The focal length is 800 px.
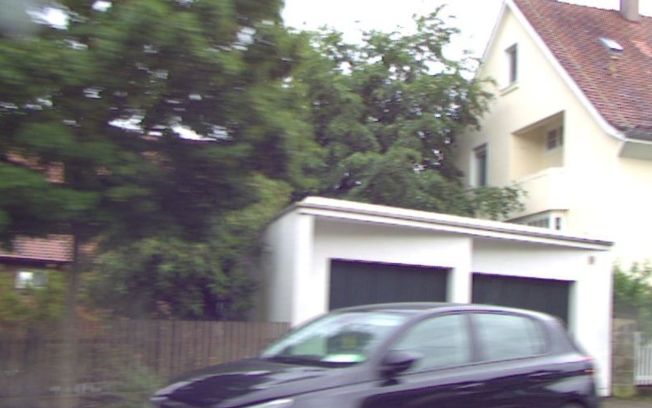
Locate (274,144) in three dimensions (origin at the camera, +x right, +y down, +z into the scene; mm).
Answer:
(-516, -552, 7884)

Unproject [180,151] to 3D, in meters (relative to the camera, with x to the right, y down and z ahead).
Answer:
(-1.47, -0.50, 8.03)

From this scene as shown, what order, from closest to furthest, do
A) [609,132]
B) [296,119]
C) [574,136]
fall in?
[296,119]
[609,132]
[574,136]

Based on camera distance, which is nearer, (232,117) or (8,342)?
(232,117)

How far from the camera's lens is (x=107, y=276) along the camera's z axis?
14085mm

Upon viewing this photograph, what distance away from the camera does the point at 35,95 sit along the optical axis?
6.40 meters

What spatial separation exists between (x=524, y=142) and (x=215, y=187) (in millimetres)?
18467

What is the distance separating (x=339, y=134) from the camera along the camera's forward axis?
78.0ft

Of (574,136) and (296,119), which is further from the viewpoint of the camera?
(574,136)

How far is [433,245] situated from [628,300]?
496 cm

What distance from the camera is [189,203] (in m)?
8.36

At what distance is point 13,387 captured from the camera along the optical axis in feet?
34.7

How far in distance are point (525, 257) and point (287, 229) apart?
4.93 m

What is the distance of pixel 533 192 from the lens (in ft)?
73.7

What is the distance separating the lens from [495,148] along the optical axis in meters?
25.4

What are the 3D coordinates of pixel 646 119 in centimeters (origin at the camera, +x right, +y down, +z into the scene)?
(778, -192, 2077)

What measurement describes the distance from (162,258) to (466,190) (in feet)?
37.8

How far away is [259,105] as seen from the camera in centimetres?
780

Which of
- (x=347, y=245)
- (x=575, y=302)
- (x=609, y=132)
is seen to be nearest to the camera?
(x=347, y=245)

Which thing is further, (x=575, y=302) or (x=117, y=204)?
(x=575, y=302)

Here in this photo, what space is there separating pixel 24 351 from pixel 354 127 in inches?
577

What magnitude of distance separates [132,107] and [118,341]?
378cm

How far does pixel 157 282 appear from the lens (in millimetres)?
12979
